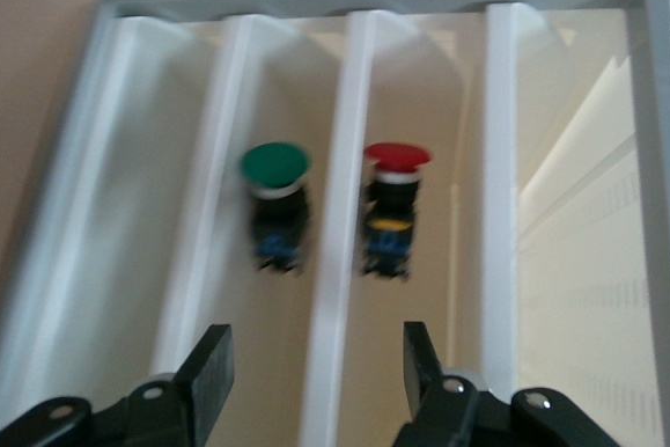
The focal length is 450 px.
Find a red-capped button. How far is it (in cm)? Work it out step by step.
Location: (392, 204)
Edge pixels: (389, 278), (398, 144)
Size in the image = sqrt((398 - 389)**2 + (278 - 144)**2) = 134 px
Actual size ~ 8.0 cm
Depth = focal length * actual size / size in the image = 450 * 8.0 / 134 = 26.9 cm
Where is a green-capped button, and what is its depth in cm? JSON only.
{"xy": [275, 204], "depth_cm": 25.3}
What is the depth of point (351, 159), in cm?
20.1
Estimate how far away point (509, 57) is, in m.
0.200
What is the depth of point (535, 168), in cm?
36.1
